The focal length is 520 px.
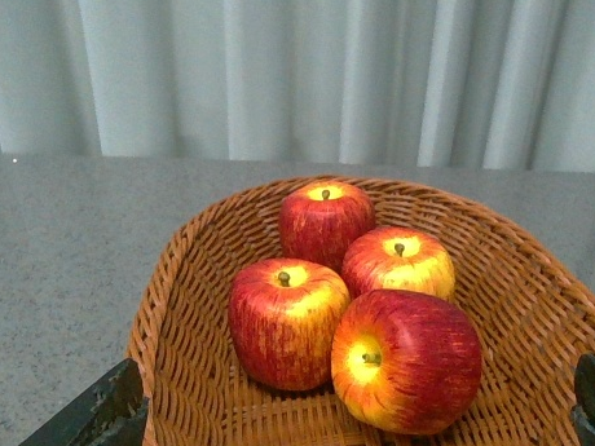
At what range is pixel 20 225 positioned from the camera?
0.49 meters

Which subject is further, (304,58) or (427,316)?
(304,58)

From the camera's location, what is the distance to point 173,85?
67.0 cm

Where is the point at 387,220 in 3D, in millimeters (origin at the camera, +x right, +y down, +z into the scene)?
(71, -2, 411)

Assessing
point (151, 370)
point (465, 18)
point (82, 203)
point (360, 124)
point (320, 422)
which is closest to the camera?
point (151, 370)

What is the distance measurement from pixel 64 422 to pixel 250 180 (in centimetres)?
52.8

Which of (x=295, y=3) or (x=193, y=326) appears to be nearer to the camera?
(x=193, y=326)

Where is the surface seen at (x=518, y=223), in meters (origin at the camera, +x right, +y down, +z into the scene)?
(0.219, 0.000, 0.511)

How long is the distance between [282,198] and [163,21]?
0.35 m

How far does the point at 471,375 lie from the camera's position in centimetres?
22.8

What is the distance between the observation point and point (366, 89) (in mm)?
621

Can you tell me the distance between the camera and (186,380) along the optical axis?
0.26m

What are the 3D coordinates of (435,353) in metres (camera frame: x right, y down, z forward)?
(0.059, 0.056, 0.218)

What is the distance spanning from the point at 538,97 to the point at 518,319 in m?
0.41

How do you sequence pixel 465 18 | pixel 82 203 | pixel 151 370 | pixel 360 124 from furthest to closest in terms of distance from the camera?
pixel 360 124 > pixel 465 18 > pixel 82 203 > pixel 151 370

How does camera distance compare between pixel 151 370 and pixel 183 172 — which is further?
pixel 183 172

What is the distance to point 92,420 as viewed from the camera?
0.255 ft

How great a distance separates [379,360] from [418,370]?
23mm

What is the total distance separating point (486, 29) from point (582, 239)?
277mm

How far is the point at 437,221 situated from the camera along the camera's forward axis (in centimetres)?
39.1

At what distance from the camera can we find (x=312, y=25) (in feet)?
2.05

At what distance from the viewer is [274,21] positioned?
599 mm
